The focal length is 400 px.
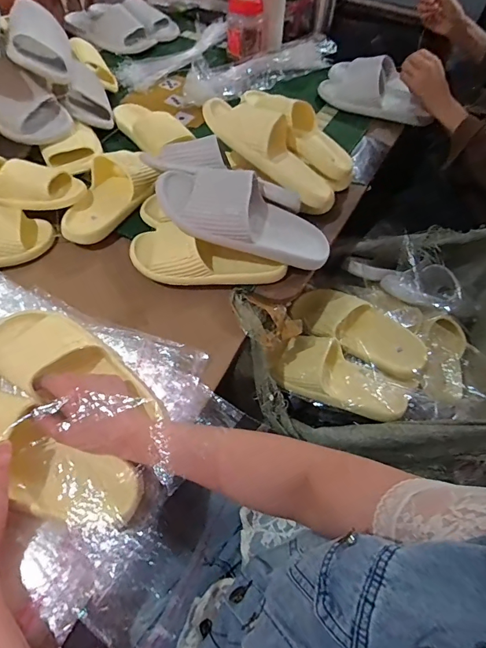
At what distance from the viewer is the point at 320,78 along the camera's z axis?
1.136m

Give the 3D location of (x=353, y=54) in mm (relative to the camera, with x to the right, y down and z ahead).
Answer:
(352, -857, 1284)

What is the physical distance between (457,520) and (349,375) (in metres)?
0.412

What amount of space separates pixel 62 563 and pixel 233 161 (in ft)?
2.180

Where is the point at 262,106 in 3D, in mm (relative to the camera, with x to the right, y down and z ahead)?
(36, -400, 743)

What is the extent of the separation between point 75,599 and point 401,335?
606 millimetres

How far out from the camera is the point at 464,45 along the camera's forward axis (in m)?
1.013

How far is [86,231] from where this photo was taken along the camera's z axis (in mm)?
676

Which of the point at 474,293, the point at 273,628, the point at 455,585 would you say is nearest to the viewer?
the point at 455,585

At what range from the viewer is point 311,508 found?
417 mm

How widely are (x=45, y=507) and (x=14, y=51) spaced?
0.712m

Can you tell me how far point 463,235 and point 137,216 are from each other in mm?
624

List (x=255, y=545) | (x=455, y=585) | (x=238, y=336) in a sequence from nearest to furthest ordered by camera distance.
(x=455, y=585) → (x=255, y=545) → (x=238, y=336)

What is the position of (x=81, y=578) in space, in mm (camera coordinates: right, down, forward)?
(-165, 259, 412)

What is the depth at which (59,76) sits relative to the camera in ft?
2.430

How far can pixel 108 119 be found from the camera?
849 mm

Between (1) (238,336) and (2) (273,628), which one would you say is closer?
(2) (273,628)

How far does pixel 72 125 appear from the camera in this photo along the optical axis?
76.9cm

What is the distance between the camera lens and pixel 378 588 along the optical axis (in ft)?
0.828

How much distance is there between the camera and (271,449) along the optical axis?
0.442 metres

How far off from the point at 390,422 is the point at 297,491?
274mm

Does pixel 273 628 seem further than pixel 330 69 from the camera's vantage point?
No
